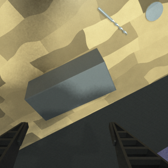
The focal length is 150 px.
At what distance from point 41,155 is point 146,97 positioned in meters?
0.270

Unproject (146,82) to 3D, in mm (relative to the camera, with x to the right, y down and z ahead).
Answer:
(108, -3, 265)

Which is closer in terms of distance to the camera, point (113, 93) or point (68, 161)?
point (113, 93)

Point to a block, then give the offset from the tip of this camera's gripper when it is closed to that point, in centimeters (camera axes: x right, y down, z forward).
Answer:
[70, 85], offset (-0.3, -3.5, 5.0)

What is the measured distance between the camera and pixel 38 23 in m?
0.181

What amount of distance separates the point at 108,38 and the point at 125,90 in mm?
105

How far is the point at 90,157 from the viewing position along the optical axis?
393 mm

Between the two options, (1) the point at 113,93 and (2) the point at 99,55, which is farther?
(1) the point at 113,93

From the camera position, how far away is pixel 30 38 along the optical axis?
18.9 cm

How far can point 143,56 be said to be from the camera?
0.233 metres

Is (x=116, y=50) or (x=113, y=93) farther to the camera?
(x=113, y=93)

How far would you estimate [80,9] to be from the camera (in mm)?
179

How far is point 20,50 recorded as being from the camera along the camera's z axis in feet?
0.643

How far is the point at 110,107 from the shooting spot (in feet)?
0.956

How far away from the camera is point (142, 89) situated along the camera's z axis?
0.277 metres

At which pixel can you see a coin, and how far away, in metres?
(154, 11), 0.193 metres

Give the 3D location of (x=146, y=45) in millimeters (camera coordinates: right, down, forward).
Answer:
(90, -56, 223)

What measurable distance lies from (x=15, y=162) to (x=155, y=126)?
33.9 cm

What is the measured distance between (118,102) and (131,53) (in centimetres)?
10.1
